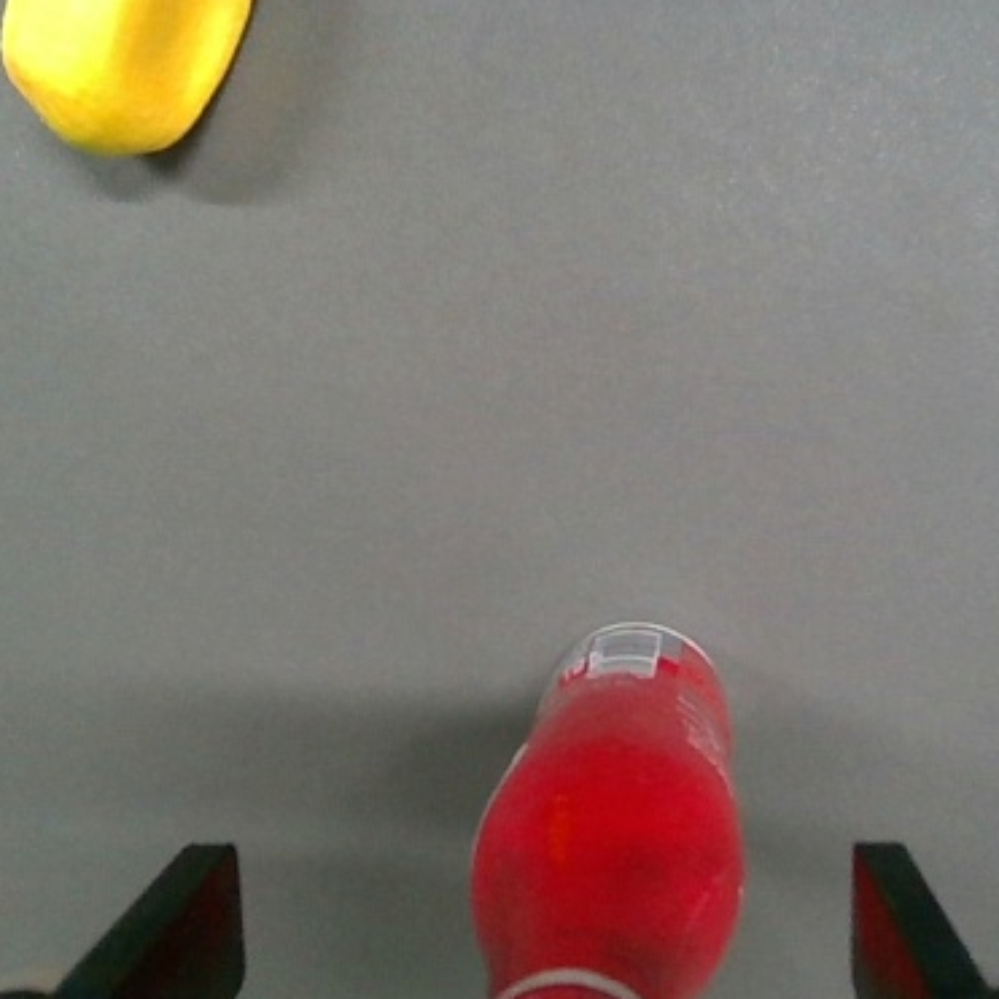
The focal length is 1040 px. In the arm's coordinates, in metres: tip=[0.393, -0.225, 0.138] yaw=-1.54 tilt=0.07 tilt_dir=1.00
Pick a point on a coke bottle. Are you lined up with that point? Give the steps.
Coke bottle: at (609, 898)
Where the gripper would land: (542, 835)
Error right in the picture ≈ 0.012 m
Error up in the picture ≈ -0.004 m
Picture right, in the arm's axes = (cos(yaw), sin(yaw)) = (cos(-1.54), sin(-1.54)) = (0.031, -1.000)
Picture up, in the arm's axes = (-sin(yaw), cos(yaw)) = (1.000, 0.031)
Move = error right * picture right + error up * picture up = 0.012 * (0.031, -1.000) + (-0.004) * (1.000, 0.031) = (-0.004, -0.012) m
New position = tip + move = (0.393, -0.225) + (-0.004, -0.012) = (0.389, -0.237) m
Distance to move = sqrt((-0.004)^2 + (-0.012)^2) = 0.013 m
Lined up (within 0.02 m)? 0.013 < 0.02, so yes
